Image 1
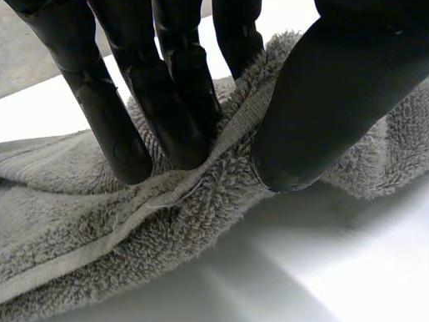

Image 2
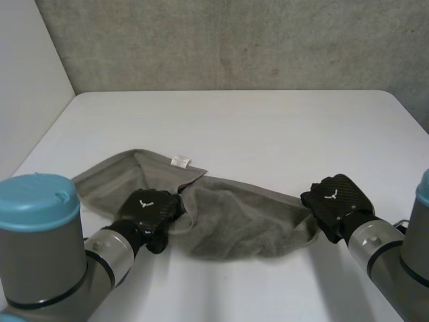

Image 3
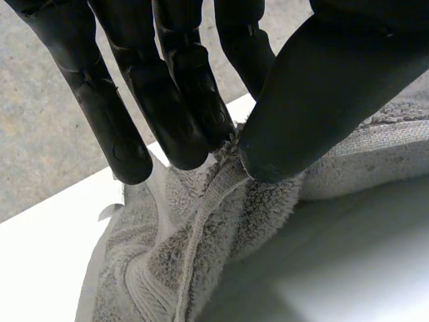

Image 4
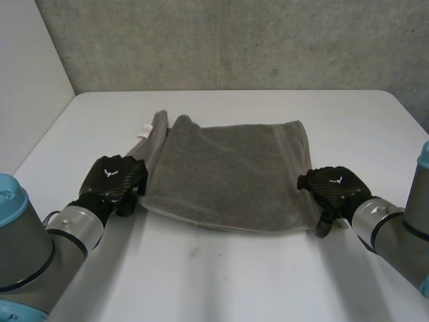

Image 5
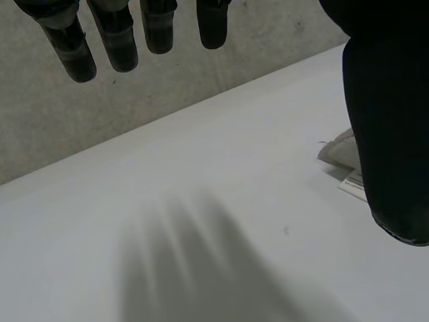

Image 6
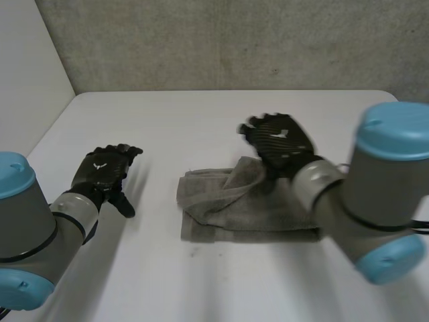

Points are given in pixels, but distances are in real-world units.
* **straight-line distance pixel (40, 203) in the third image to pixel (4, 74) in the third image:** 24.2cm
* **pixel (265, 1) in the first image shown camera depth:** 79.2cm
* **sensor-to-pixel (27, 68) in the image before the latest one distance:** 58.6cm
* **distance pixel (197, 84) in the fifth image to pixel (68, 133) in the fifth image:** 27.4cm
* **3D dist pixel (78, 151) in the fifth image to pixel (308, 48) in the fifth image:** 54.5cm
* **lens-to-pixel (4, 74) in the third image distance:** 59.5cm
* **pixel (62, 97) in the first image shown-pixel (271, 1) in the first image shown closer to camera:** pixel (62, 97) in the first image shown
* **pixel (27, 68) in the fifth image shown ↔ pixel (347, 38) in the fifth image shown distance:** 68.2cm
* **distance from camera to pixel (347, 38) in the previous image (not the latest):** 77.1cm
